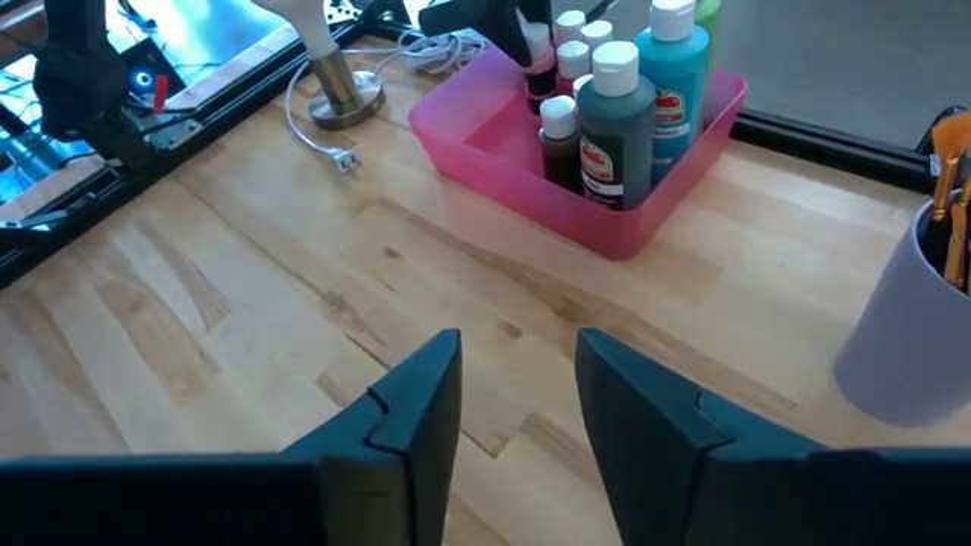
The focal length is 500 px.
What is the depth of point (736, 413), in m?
0.069
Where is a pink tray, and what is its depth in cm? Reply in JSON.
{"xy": [474, 123], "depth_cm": 53.2}
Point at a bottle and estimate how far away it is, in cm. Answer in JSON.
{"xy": [615, 99], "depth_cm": 30.4}
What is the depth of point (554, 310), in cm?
38.7
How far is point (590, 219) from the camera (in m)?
0.375
